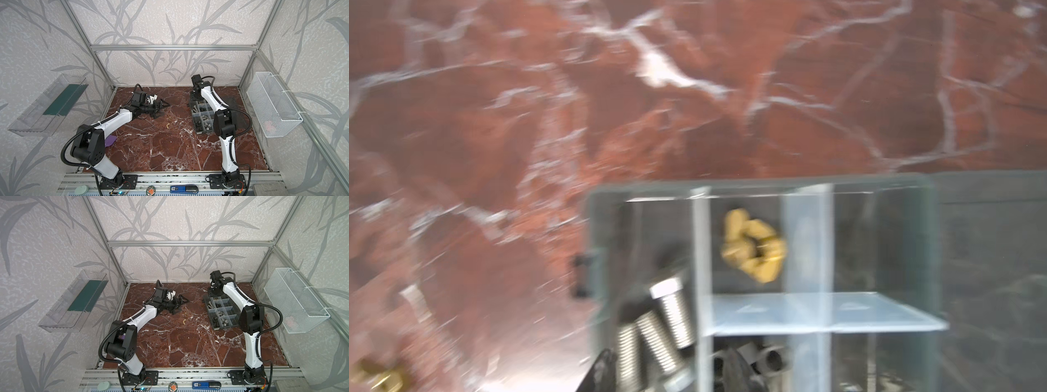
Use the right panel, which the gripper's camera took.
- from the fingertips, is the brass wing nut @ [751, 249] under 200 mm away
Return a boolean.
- True
